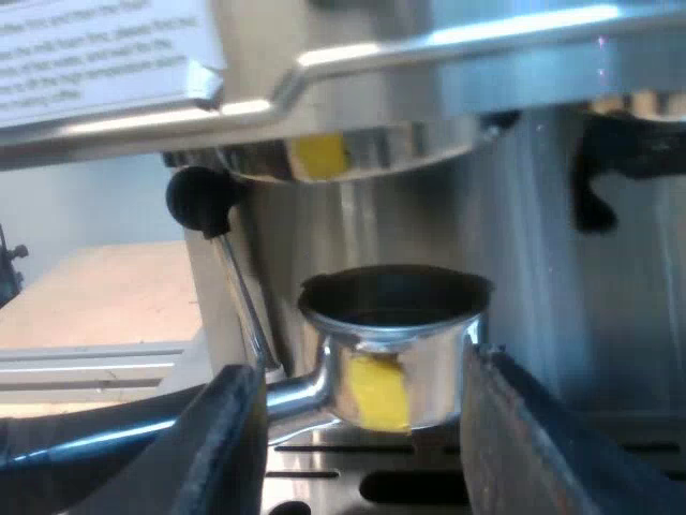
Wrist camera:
1. Let me check the distance from pixel 661,311 to pixel 188,488. Use metres.
The distance is about 0.237 m.
2. Judging by depth only, is the espresso machine @ 557,214 nearer to the viewer than pixel 293,373? (Y/N)
Y
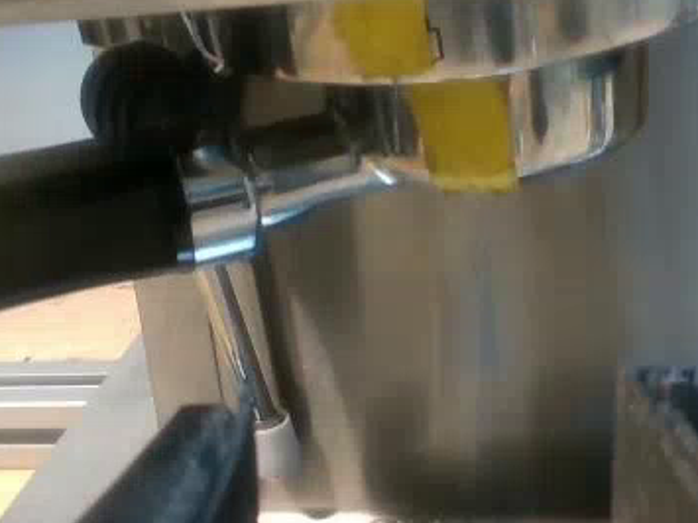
3. Let me check the distance from the metal holder @ 461,71 to the yellow strip @ 461,140. Use metres.
The distance is about 0.034 m.
4. Judging by depth only, is the yellow strip @ 461,140 nearer to the viewer than pixel 75,486? (Y/N)
Y
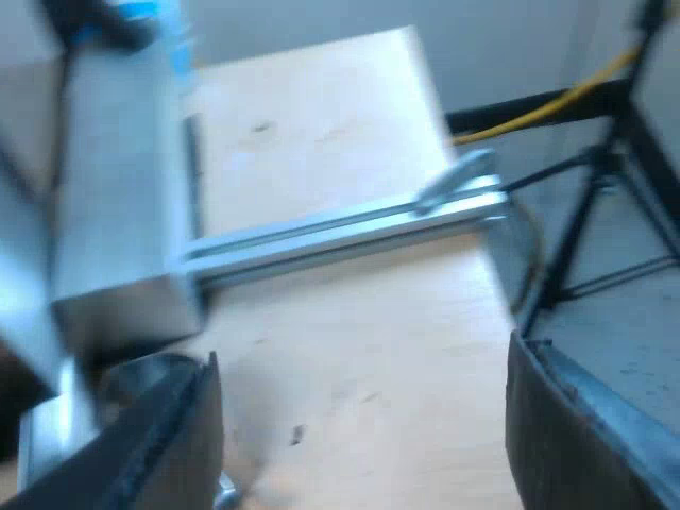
5. Let me check the distance from pixel 328,473 to pixel 376,461. Use metres.
The distance is about 0.032 m.
6. Judging by depth only, is pixel 381,113 nearer to the viewer than the counter @ 351,319? (Y/N)
N
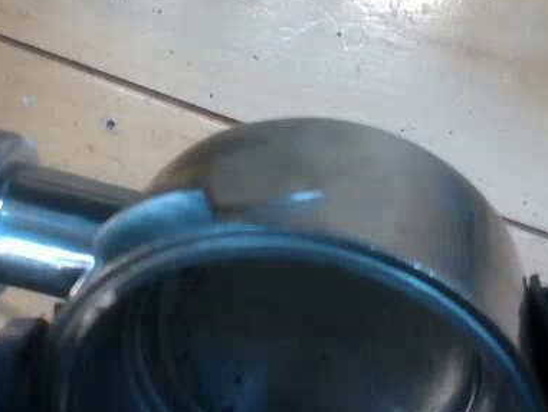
7. Let me check the distance from pixel 5,404 to pixel 72,231. Use metres.
The distance is about 0.039 m.
8. Judging by depth only, is pixel 5,404 nearer to the viewer than pixel 78,163? (Y/N)
Y
